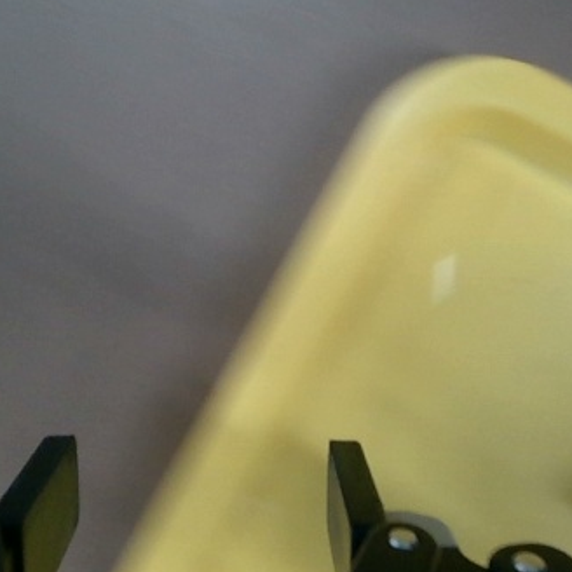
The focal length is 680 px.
Input: depth from camera for the yellow tray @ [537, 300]
Output: roughly 0.232 meters
Input: For alignment with the yellow tray, how much vertical motion in the tool frame does the gripper need?
Output: up: 0.026 meters
Input: The yellow tray, relative to the gripper: left side or right side?
Output: right
